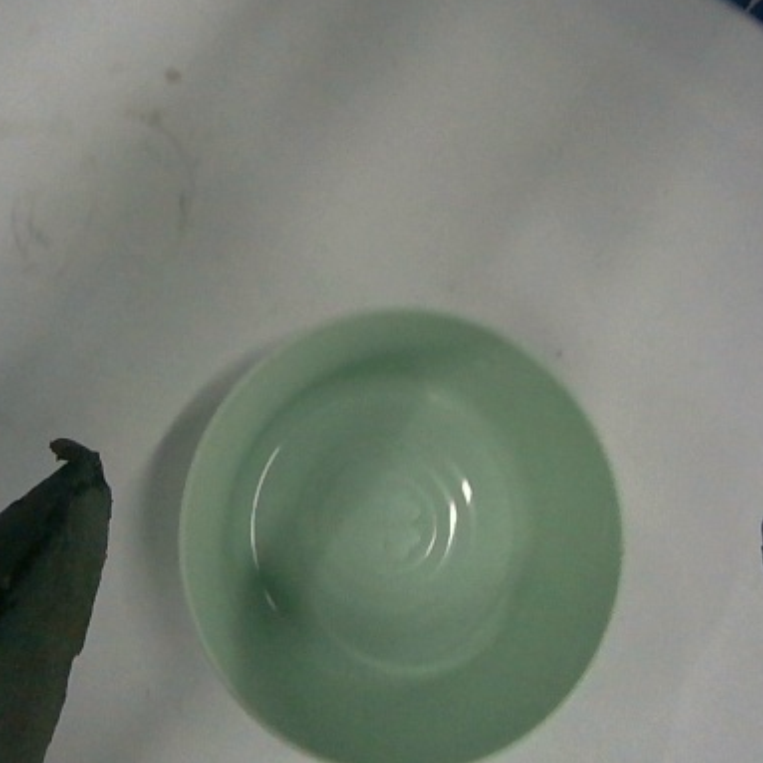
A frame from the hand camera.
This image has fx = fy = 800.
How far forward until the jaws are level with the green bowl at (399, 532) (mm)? 106
